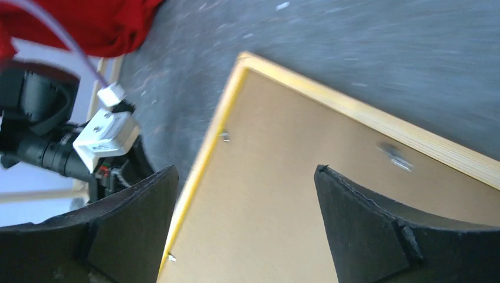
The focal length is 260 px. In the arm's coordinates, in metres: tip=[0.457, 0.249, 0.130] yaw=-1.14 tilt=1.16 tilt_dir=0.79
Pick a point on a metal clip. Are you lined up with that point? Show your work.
Metal clip: at (388, 148)
Spot straight below the gripper: (326, 174)
Offset right in the image ≈ 0.055 m
Offset up in the image ≈ 0.020 m
Image right, in the arm's axes = (cos(yaw), sin(yaw)) = (cos(-1.14), sin(-1.14)) = (0.418, -0.909)
Image up, in the arm's axes = (-sin(yaw), cos(yaw)) = (0.909, 0.418)
Move = offset right × image right + offset up × image up = 0.055 × (0.418, -0.909) + 0.020 × (0.909, 0.418) = (0.041, -0.042) m
Goal = tip + move = (0.457, 0.249) + (0.041, -0.042) = (0.498, 0.207) m
Distance to move = √(0.041² + (-0.042)²) = 0.059 m
Lined up (within 0.02 m)? 0.059 ≥ 0.02, so no
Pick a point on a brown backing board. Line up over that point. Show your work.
Brown backing board: at (250, 239)
Spot straight below the gripper: (326, 174)
Offset right in the image ≈ -0.095 m
Offset up in the image ≈ -0.073 m
Image right, in the arm's axes = (cos(yaw), sin(yaw)) = (cos(-1.14), sin(-1.14)) = (0.418, -0.909)
Image up, in the arm's axes = (-sin(yaw), cos(yaw)) = (0.909, 0.418)
Move = offset right × image right + offset up × image up = -0.095 × (0.418, -0.909) + (-0.073) × (0.909, 0.418) = (-0.106, 0.056) m
Goal = tip + move = (0.457, 0.249) + (-0.106, 0.056) = (0.351, 0.305) m
Distance to move = √((-0.106)² + 0.056²) = 0.120 m
Lined up to begin with (within 0.02 m)? 0.120 ≥ 0.02, so no
